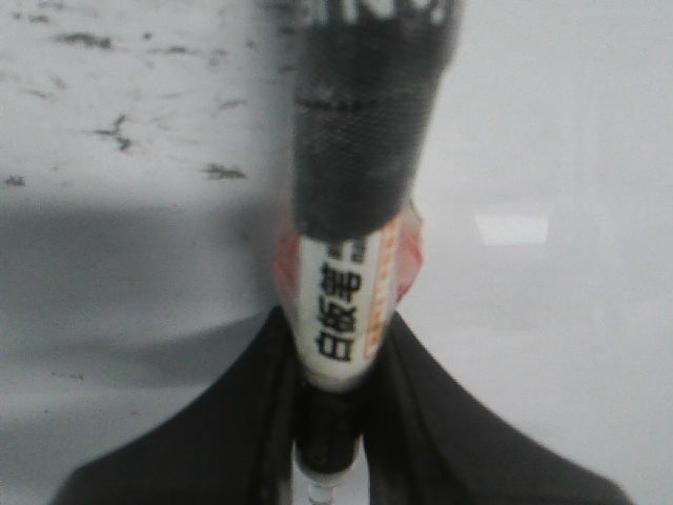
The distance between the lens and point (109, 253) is 10.9 centimetres.
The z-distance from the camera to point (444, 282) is 12.0 centimetres.
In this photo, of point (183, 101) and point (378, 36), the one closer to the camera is point (378, 36).
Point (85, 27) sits 8.2 centimetres from the camera.
